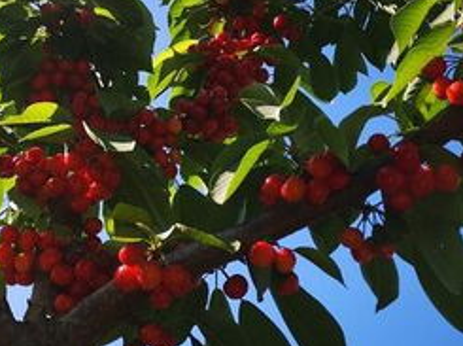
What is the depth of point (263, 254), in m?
0.608
